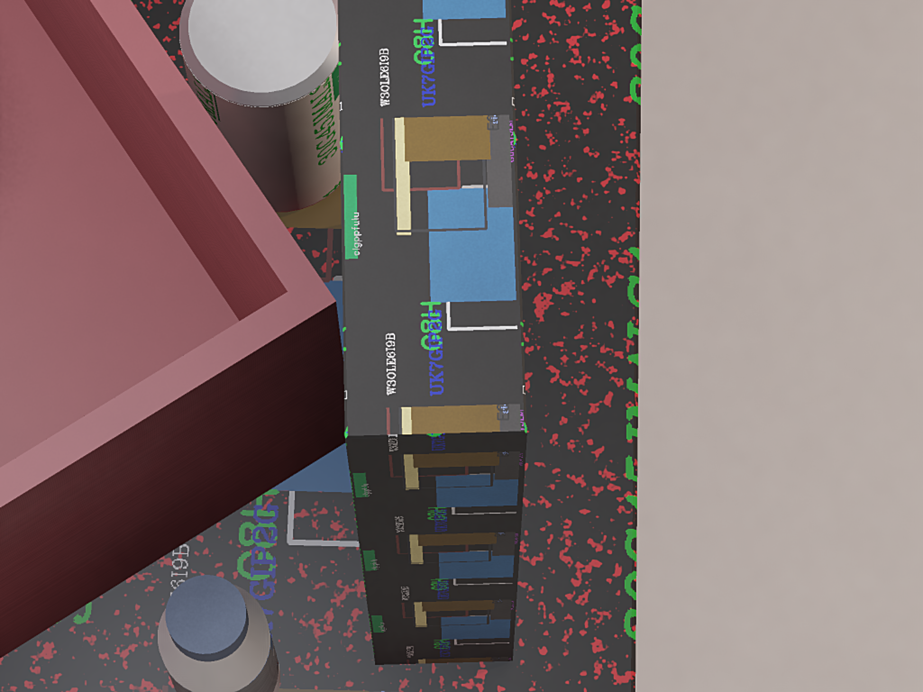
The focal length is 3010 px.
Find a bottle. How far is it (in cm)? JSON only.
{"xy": [216, 639], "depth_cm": 110.9}
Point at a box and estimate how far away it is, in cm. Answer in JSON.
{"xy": [433, 323], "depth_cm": 93.0}
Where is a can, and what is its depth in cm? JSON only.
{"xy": [270, 89], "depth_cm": 116.6}
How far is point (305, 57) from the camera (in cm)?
117.0
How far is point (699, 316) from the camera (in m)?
2.060
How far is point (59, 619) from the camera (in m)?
1.222
